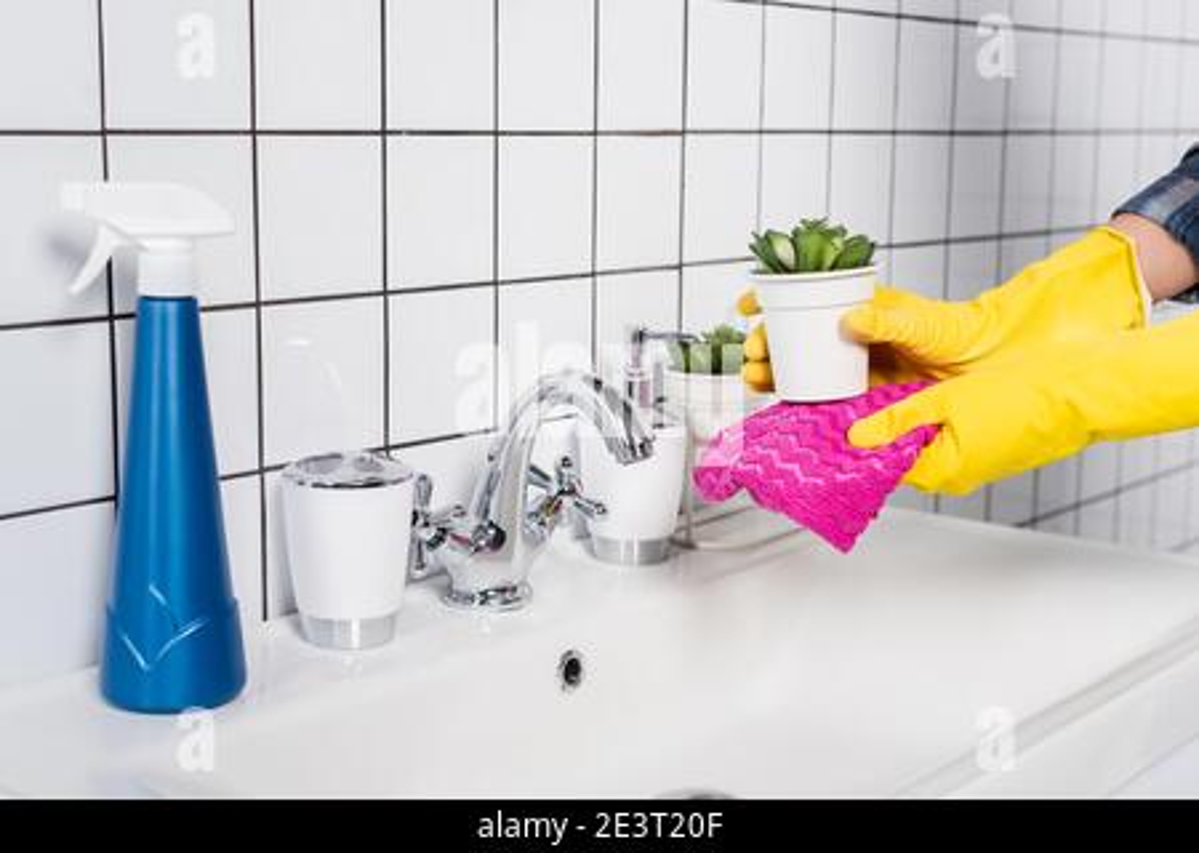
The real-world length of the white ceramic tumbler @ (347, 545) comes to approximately 0.1m.
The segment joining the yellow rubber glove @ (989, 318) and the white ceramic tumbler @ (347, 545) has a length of 0.4m.
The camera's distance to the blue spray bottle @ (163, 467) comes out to 1.2m.
